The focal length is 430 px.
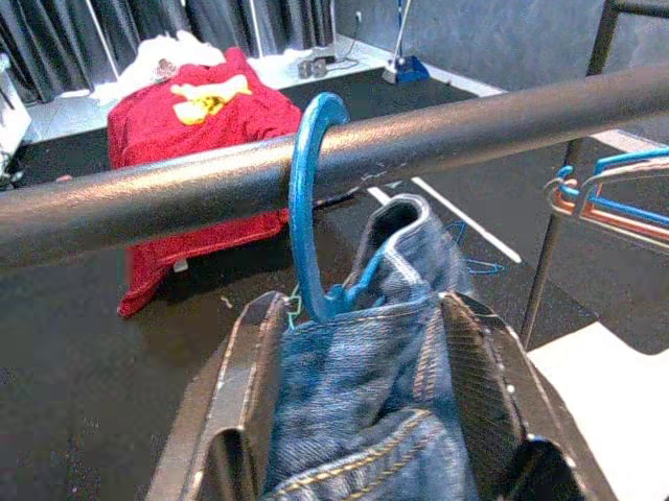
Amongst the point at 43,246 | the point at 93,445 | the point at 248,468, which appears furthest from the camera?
the point at 93,445

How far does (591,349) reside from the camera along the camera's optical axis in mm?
1070

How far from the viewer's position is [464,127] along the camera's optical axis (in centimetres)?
13.7

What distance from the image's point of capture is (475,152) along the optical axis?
14.2 centimetres

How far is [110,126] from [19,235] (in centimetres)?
158.5

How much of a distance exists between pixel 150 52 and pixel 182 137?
53.6 cm

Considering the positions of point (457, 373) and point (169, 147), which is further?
point (169, 147)

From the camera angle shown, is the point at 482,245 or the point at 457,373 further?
the point at 482,245

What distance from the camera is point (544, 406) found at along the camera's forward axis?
7.0 cm

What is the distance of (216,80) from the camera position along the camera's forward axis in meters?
1.366

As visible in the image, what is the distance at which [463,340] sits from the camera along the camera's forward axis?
91 millimetres

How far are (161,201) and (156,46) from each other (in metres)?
1.634

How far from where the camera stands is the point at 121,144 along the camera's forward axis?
4.443ft

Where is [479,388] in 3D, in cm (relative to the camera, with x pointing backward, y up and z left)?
(-8.1, -2.6, -2.7)

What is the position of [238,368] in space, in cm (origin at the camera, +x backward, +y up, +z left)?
(-7.6, -2.1, 1.8)

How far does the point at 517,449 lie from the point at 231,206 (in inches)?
3.64

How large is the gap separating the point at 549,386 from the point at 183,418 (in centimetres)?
6.2

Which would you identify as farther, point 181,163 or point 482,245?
point 482,245

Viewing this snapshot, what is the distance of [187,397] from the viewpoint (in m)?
0.072

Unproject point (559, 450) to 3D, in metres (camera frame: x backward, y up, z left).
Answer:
(-0.064, -0.030, -0.034)

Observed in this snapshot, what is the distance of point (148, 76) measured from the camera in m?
1.440

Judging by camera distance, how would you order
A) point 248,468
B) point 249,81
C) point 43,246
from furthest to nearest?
point 249,81
point 43,246
point 248,468
